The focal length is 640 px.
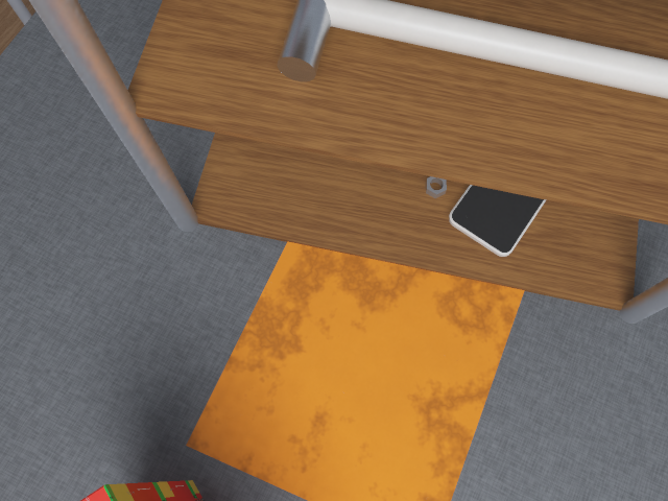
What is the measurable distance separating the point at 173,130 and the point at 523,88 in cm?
36.6

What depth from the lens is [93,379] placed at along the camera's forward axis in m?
0.576

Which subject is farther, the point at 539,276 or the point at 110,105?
the point at 539,276

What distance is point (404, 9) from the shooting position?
430mm

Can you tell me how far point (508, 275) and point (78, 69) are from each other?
40.3 centimetres

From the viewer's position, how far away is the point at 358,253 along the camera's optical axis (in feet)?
1.990

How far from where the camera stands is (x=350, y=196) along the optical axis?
2.053 feet

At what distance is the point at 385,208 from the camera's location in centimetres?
62.1

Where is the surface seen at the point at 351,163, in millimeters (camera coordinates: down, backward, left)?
(-87, -638, -18)

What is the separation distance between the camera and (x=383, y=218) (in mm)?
618

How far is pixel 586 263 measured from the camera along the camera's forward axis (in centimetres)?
60.1

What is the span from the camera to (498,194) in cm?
61.6

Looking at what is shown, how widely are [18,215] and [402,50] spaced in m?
0.406

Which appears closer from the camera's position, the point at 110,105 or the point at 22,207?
the point at 110,105

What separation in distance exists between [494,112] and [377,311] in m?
0.230

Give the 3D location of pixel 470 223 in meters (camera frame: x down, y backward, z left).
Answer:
(-0.026, -0.606, -0.131)

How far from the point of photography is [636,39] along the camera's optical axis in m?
0.452

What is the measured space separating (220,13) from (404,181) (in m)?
0.248

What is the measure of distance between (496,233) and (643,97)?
20.0 cm

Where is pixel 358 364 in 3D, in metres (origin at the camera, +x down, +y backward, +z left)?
(0.103, -0.575, -0.022)
